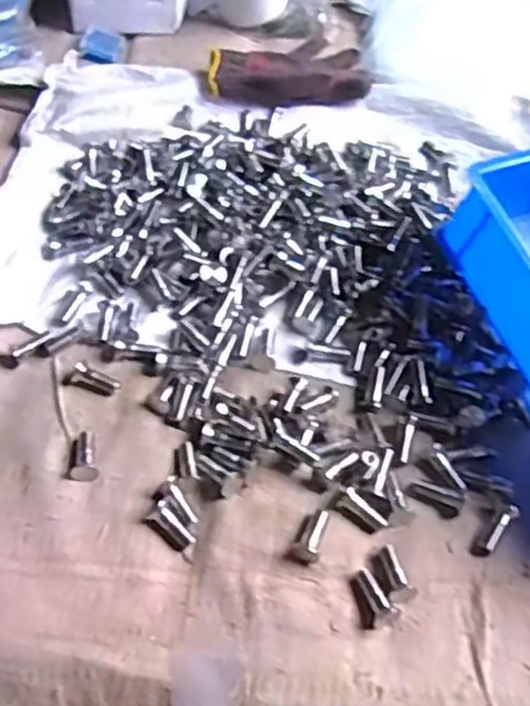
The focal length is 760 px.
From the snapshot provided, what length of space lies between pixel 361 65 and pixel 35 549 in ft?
2.051

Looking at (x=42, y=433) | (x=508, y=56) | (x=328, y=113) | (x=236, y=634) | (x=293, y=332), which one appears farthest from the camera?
(x=508, y=56)

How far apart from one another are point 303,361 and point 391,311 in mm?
84

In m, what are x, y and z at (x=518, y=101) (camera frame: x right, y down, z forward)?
(0.266, -0.265, 0.797)

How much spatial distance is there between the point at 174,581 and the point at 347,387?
0.200 metres

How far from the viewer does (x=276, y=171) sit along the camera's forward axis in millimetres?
694

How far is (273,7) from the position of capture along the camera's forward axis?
87.6 cm

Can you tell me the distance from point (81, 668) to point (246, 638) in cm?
10.3

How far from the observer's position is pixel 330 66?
84.6 centimetres

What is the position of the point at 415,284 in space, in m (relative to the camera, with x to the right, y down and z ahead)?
(0.125, -0.057, 0.640)

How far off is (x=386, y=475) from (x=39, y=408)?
26.5 cm

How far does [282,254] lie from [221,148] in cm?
14.4

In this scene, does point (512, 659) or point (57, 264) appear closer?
point (512, 659)

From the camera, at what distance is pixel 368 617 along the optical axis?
51.1cm

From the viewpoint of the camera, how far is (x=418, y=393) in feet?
1.979

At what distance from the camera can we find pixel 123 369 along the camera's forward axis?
606 millimetres

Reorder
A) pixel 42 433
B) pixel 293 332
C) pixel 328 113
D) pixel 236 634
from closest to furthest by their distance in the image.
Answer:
pixel 236 634
pixel 42 433
pixel 293 332
pixel 328 113

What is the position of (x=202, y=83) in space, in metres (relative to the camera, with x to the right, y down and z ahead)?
(-0.066, -0.288, 0.788)

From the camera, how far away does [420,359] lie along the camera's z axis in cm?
61.2

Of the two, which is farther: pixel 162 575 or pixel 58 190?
pixel 58 190

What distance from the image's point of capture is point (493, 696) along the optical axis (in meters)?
0.497

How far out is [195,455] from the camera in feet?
1.862

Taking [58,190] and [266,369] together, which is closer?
[266,369]
